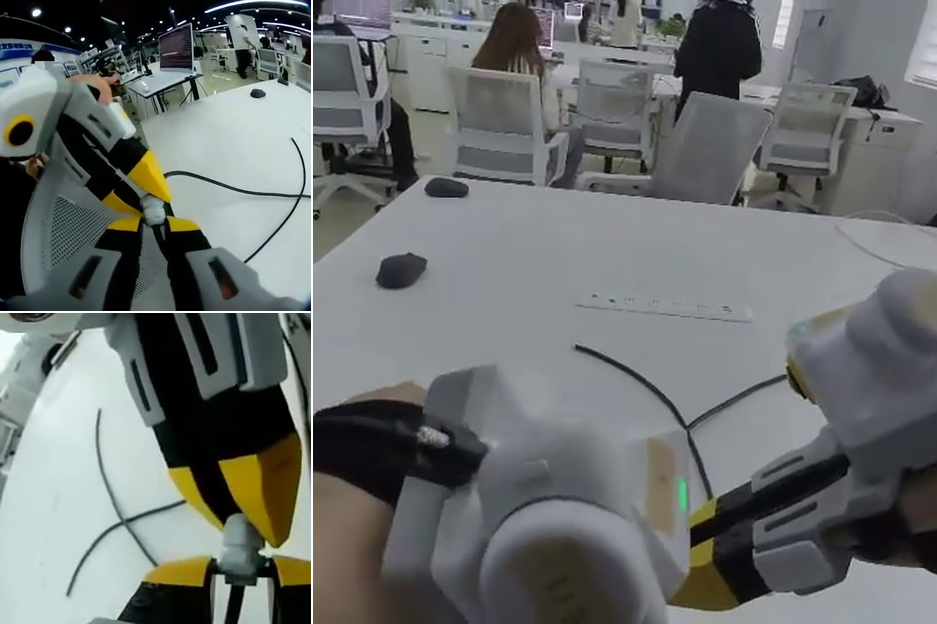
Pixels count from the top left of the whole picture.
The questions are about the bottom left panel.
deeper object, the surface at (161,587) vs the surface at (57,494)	the surface at (57,494)
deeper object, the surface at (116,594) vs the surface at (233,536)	the surface at (116,594)
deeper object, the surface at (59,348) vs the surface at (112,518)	the surface at (59,348)
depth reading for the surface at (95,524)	19.7 inches
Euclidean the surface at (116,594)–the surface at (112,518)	5.0 inches
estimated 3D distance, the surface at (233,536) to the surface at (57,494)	24.1 inches
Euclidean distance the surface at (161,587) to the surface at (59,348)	62.6 inches
